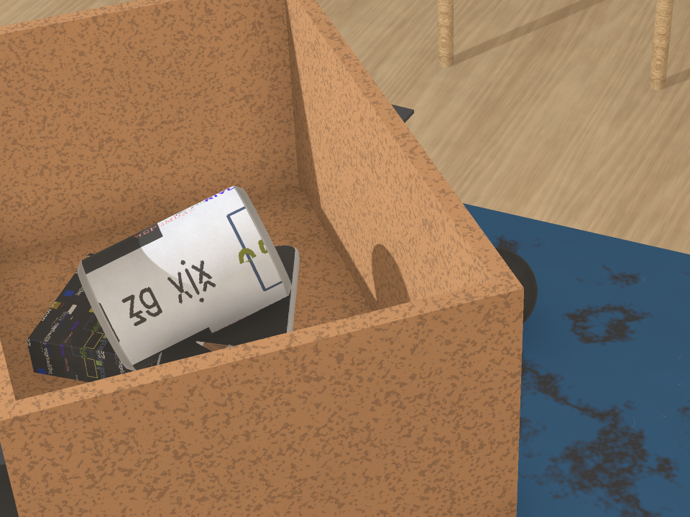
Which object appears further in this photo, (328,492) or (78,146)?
(78,146)

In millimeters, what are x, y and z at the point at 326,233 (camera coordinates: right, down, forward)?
(-13, -18, 1076)

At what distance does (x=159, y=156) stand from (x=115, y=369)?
19.2cm

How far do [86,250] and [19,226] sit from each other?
0.050 m

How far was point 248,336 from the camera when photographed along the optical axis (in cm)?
89.9

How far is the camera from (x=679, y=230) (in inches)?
91.51

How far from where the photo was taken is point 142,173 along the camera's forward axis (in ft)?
3.536

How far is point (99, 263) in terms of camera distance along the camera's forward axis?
888 millimetres

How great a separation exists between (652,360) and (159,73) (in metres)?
0.380

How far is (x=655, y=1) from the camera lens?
2.920 meters

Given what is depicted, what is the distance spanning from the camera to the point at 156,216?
1102mm

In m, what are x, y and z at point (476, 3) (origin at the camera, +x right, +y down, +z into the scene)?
(0.254, -0.493, 2.943)

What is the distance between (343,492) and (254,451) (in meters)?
0.064

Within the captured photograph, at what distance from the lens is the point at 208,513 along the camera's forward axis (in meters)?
0.764

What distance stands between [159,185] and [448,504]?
0.376 meters

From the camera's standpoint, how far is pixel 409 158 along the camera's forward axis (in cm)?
84.5

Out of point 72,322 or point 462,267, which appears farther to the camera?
point 72,322

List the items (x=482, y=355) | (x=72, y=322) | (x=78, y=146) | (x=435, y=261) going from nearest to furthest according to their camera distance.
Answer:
1. (x=482, y=355)
2. (x=435, y=261)
3. (x=72, y=322)
4. (x=78, y=146)

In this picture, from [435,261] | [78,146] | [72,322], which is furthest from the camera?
[78,146]

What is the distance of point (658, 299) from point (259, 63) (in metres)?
0.316

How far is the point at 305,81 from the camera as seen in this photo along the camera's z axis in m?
1.035

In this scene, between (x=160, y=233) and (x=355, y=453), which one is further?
(x=160, y=233)

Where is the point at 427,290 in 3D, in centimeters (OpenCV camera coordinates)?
(4.7, 1.8, 87.0)
